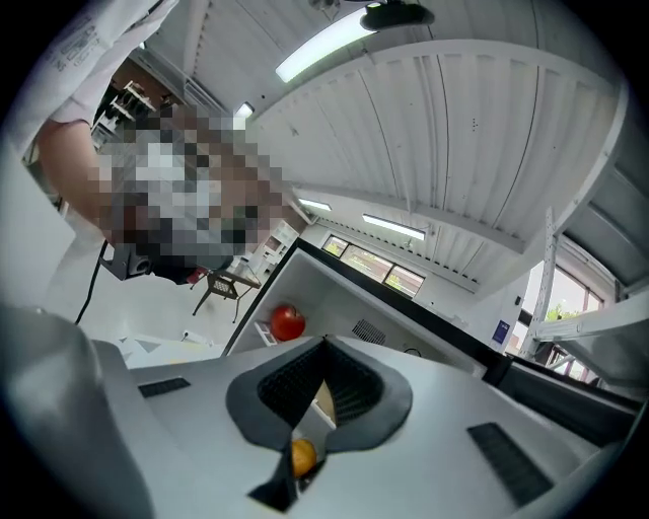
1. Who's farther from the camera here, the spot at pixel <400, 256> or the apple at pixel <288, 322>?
The spot at pixel <400, 256> is the farther one.
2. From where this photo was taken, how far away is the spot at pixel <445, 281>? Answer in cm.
About 309.6 cm.
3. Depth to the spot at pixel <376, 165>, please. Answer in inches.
Estimated at 79.7 in.
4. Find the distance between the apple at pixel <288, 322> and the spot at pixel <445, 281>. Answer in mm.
roughly 4070 mm
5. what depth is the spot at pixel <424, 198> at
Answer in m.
It's 1.955 m away.
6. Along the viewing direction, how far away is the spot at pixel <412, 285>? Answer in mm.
Maybe 3464 mm.
